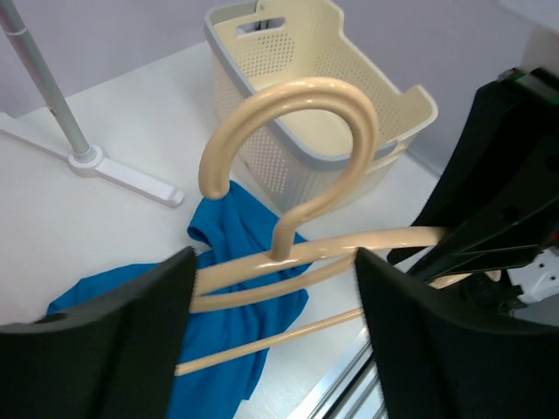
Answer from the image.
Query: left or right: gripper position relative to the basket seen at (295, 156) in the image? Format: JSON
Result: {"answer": "left"}
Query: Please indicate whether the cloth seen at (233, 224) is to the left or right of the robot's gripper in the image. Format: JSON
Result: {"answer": "left"}
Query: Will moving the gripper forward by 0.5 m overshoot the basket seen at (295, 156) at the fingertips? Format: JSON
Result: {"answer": true}
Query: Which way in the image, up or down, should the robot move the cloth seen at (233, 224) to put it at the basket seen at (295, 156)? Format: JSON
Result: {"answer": "up"}
